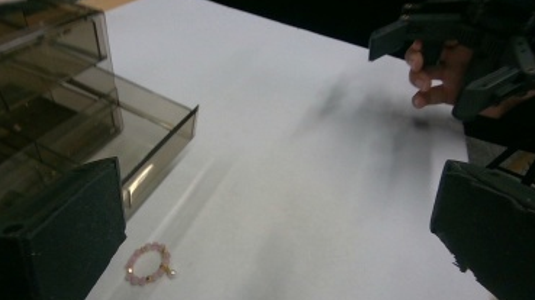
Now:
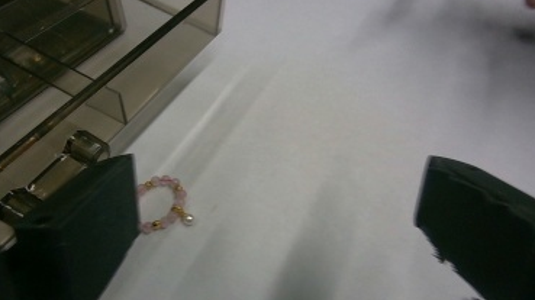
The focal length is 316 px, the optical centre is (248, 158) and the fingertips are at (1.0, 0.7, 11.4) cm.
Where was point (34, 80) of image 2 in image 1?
[56, 174]
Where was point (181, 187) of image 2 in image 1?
[166, 251]
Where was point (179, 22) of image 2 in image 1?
[171, 136]
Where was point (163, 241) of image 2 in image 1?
[153, 290]
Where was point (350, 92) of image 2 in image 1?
[291, 172]
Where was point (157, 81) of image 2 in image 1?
[151, 174]
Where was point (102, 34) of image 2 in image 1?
[105, 134]
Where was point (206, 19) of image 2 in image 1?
[185, 131]
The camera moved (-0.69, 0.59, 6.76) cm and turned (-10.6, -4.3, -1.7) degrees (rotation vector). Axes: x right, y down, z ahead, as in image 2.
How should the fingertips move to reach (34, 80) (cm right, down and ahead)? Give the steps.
In image 1: (56, 174)
Lens distortion: small
Without the rotation = (56, 174) rotated by (10.6, 4.3, 1.7) degrees = (86, 111)
Shift in x = 86 − 34 = 52 px
Pixels from centre = 86 − 248 = -162 px
Depth = (focal length × move right − pixels from centre × move ahead) / shift = (316 × (-0.69) − (-162) × 6.76) / 52 = (-218.04 − (-1095.12)) / 52 = 877.08 / 52 = 16.9 cm
Right of the camera = (x − centre x) × depth / focal length = (34 − 248) × 16.9 / 316 = -11.4 cm
Down from the camera = (y − centre y) × depth / focal length = (80 − 158) × 16.9 / 316 = -4.2 cm
Offset = (right, down, depth) − fingertips = (-11.4, -4.2, 16.9) − (1.0, 0.7, 11.4) = (-12.4, -4.9, 5.5) cm
Is that point where the fingertips would close? no
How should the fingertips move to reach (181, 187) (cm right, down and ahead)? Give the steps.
In image 1: (166, 251)
Lens distortion: small
Without the rotation = (166, 251) rotated by (10.6, 4.3, 1.7) degrees = (192, 187)
Shift in x = 192 − 181 = 11 px
Pixels from centre = 192 − 248 = -56 px
Depth = (focal length × move right − pixels from centre × move ahead) / shift = (316 × (-0.69) − (-56) × 6.76) / 11 = (-218.04 − (-378.56)) / 11 = 160.52 / 11 = 14.6 cm
Right of the camera = (x − centre x) × depth / focal length = (181 − 248) × 14.6 / 316 = -3.1 cm
Down from the camera = (y − centre y) × depth / focal length = (187 − 158) × 14.6 / 316 = 1.3 cm
Offset = (right, down, depth) − fingertips = (-3.1, 1.3, 14.6) − (1.0, 0.7, 11.4) = (-4.1, 0.6, 3.2) cm
Is that point where the fingertips would close? no
